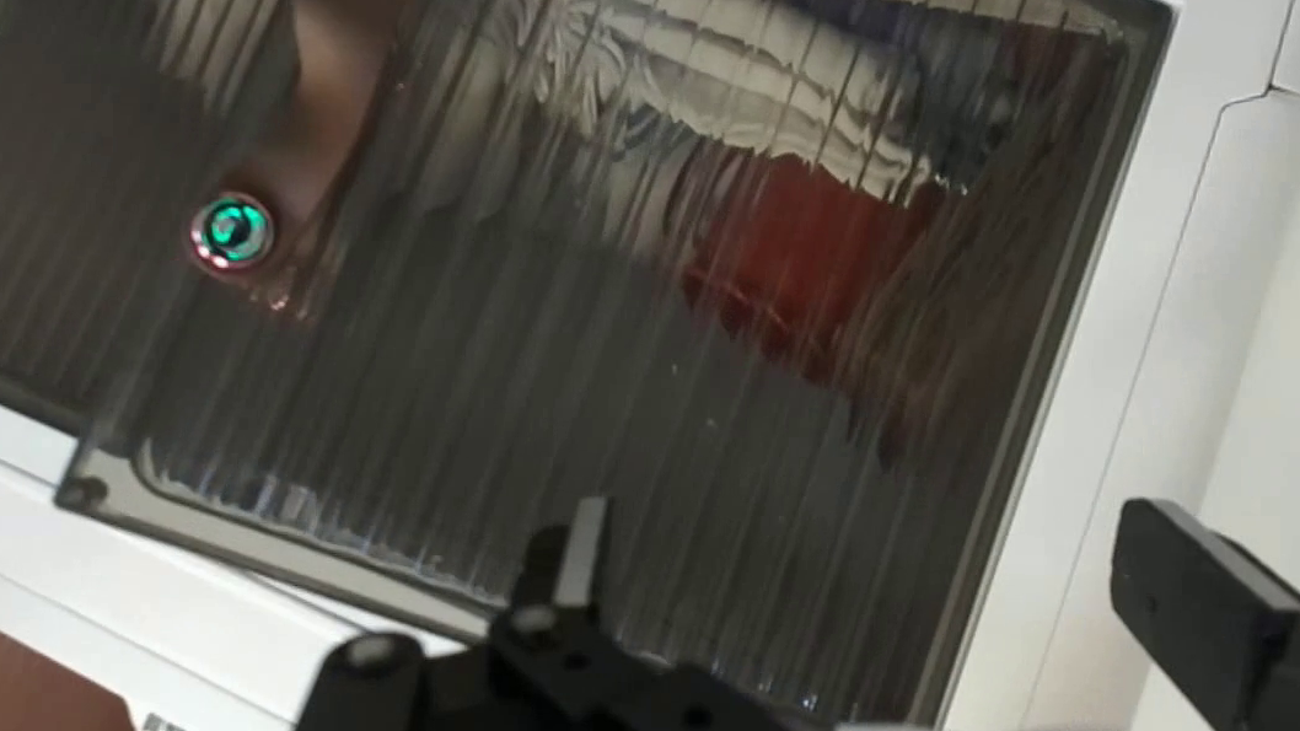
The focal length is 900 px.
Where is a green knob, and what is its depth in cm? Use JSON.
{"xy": [236, 222], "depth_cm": 27.9}
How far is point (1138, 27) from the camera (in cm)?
23.7
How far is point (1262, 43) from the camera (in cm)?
23.5
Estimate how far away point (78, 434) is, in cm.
27.2
